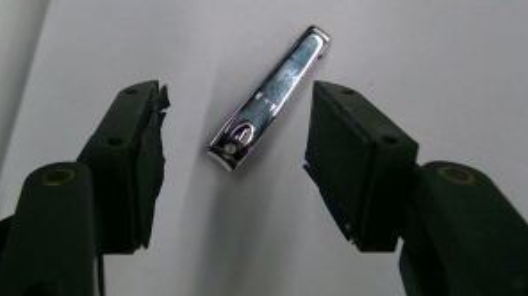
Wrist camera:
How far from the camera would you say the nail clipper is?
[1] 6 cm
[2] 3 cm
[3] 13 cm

[3] 13 cm

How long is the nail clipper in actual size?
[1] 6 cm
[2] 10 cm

[1] 6 cm

